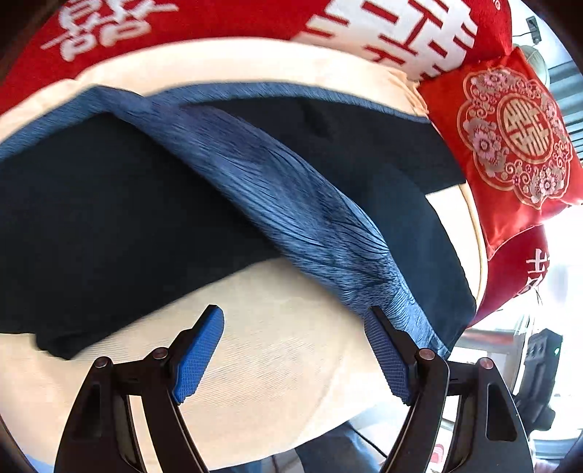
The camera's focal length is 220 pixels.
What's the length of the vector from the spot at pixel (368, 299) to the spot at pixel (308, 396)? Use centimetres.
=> 9.4
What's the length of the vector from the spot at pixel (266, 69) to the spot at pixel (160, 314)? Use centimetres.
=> 26.0
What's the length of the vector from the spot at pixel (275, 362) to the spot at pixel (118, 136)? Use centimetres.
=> 21.8
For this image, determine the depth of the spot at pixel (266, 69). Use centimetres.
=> 19.1
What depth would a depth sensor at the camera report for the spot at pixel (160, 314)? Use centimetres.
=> 13.2
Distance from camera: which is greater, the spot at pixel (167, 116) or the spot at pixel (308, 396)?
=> spot at pixel (308, 396)
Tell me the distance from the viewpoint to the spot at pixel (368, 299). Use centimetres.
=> 15.9
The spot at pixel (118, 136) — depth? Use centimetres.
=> 12.3
